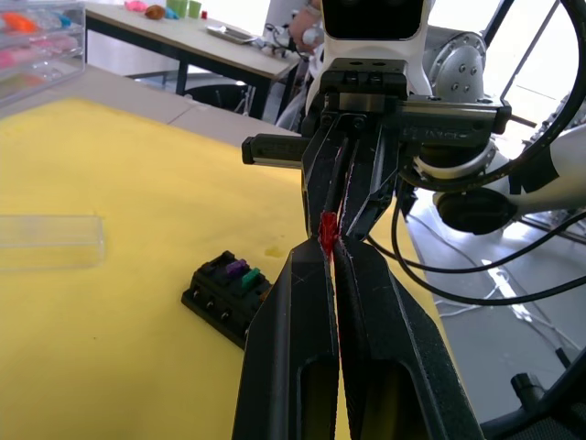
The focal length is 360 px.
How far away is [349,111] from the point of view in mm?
152

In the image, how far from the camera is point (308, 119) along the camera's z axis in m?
0.165

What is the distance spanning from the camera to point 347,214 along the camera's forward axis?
111 millimetres

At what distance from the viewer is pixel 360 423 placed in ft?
0.216

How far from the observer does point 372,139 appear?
0.463 feet

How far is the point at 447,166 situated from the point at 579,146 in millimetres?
107

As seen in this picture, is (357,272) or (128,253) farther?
(128,253)

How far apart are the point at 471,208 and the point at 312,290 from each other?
0.311m

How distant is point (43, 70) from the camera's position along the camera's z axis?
54.5 cm

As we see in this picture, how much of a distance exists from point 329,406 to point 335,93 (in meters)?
0.126

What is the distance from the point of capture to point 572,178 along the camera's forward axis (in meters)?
0.297

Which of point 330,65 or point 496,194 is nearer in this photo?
point 330,65

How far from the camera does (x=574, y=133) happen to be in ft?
0.985

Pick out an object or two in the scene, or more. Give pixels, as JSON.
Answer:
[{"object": "clear cover", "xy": [48, 242]}]

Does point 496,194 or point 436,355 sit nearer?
point 436,355

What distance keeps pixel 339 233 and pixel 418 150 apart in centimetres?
7.9

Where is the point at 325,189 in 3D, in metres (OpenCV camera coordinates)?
(0.011, -0.009, 0.117)

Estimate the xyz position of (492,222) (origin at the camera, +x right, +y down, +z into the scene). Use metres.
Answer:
(0.190, 0.005, 0.335)
